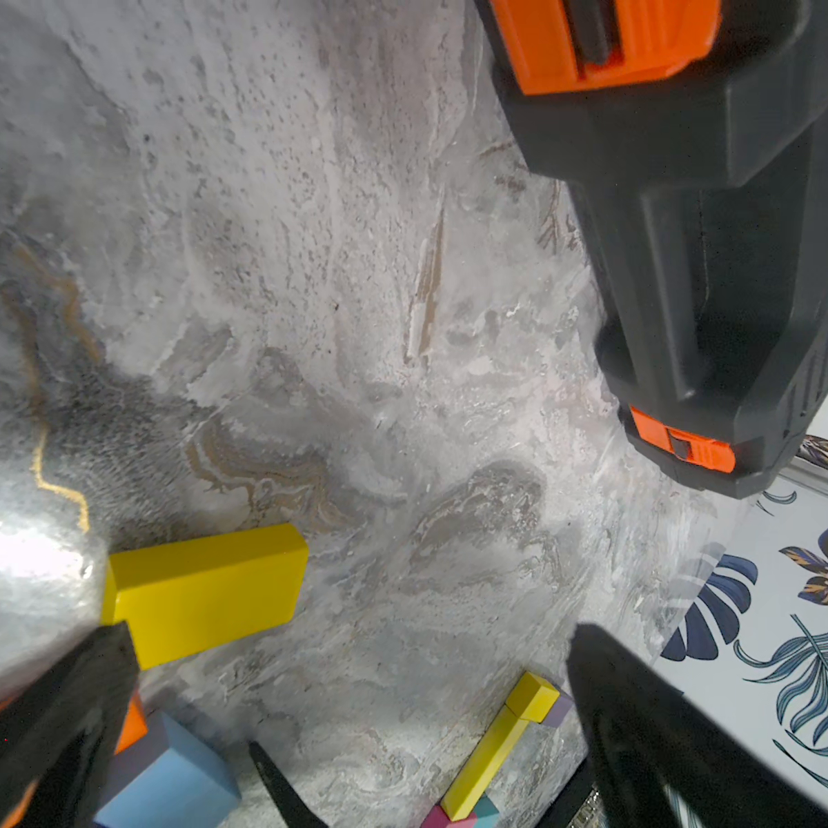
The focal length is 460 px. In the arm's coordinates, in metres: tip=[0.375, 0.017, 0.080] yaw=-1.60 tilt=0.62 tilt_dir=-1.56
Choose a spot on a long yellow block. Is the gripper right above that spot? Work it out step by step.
Long yellow block: pixel (490, 755)
Going straight down, the gripper lands at: (224, 483)
Offset right in the picture ≈ 0.174 m
Offset up in the picture ≈ -0.309 m
Picture right, in the arm's axes = (cos(yaw), sin(yaw)) = (cos(-1.60), sin(-1.60)) = (-0.029, -1.000)
Picture up, in the arm's axes = (-sin(yaw), cos(yaw)) = (1.000, -0.029)
Move = offset right × picture right + offset up × picture up = 0.174 × (-0.029, -1.000) + (-0.309) × (1.000, -0.029) = (-0.314, -0.165) m
Goal = tip + move = (0.375, 0.017) + (-0.314, -0.165) = (0.061, -0.148) m
Length of the move = √((-0.314)² + (-0.165)²) = 0.355 m
Lined up (within 0.02 m)? 0.355 ≥ 0.02, so no
